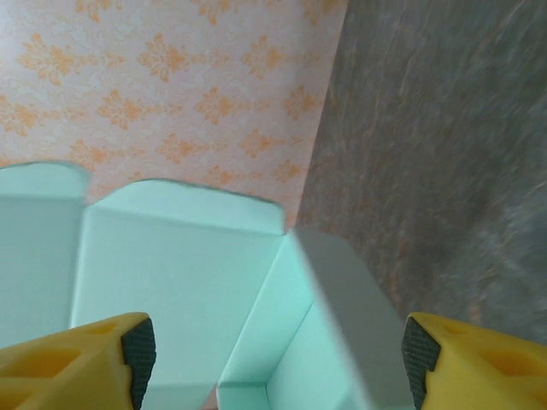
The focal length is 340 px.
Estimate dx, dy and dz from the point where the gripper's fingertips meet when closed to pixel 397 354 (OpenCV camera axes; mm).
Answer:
(45, 22, 32)

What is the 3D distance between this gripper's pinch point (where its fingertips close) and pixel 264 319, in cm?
13.0

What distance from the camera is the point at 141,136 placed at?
18.68 inches

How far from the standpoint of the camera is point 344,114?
440 millimetres

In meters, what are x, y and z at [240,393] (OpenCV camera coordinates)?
(-0.026, 0.139, 0.240)

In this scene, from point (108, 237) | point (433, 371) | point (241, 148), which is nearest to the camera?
point (433, 371)

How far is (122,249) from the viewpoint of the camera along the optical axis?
163mm

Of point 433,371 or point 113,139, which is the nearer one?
point 433,371

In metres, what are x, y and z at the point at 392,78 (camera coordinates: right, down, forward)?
(0.116, -0.124, 0.333)

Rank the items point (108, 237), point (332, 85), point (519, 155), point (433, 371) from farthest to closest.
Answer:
point (332, 85) > point (519, 155) > point (108, 237) > point (433, 371)

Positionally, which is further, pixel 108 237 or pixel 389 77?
pixel 389 77

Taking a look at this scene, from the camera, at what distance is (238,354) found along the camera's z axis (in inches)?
9.04

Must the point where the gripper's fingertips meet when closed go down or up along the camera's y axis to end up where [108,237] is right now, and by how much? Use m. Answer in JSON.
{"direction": "up", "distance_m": 0.019}

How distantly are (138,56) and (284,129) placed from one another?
0.23 m

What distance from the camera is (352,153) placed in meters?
0.43

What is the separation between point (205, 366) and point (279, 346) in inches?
2.08

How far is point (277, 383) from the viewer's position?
23.7 cm

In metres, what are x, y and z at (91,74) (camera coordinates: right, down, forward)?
(-0.220, -0.151, 0.392)

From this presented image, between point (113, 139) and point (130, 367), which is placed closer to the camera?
point (130, 367)

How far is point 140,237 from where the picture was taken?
16.1 cm

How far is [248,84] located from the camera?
17.92 inches

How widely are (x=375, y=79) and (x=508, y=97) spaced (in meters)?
0.16

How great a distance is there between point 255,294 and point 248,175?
40.2cm

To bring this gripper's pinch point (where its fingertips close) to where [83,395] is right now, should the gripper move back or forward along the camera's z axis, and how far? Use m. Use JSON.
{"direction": "back", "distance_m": 0.032}

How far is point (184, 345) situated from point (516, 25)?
29.1cm

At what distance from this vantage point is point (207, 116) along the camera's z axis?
478mm

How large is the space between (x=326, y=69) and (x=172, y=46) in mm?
205
